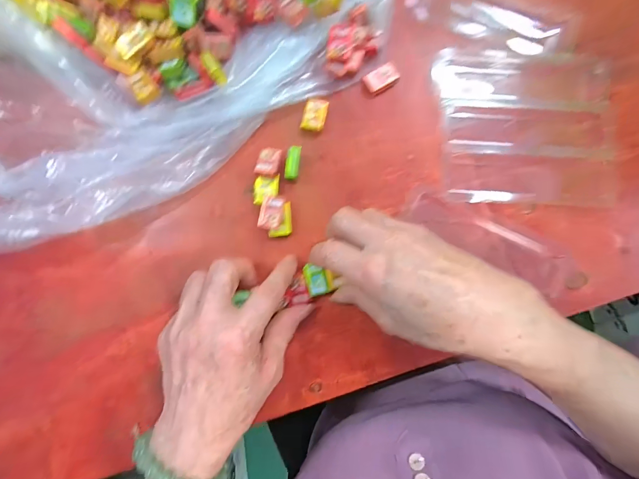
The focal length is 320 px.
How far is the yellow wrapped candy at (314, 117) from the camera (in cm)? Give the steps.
Endpoints: (318, 98), (311, 131)
Real size ≈ 2.8 cm
Apparent size = √((318 - 311)² + (131 - 98)²) = 34 px
Depth = focal length × real size / apparent size = 320 × 2.8 / 34 = 26.4 cm
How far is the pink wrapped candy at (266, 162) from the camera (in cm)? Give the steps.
Endpoints: (271, 147), (264, 175)
Real size ≈ 2.4 cm
Apparent size = √((271 - 264)² + (175 - 147)²) = 29 px
Depth = focal length × real size / apparent size = 320 × 2.4 / 29 = 26.5 cm
